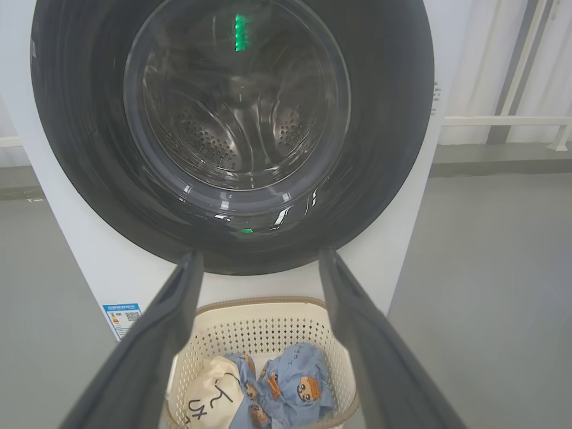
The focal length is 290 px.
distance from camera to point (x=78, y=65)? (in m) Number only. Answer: 0.307
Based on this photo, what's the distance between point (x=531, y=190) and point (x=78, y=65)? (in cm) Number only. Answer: 151.2
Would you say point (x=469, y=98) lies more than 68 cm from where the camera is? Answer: yes
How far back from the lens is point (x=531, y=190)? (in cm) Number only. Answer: 120.4
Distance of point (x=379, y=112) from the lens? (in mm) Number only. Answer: 379
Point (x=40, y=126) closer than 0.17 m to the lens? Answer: no
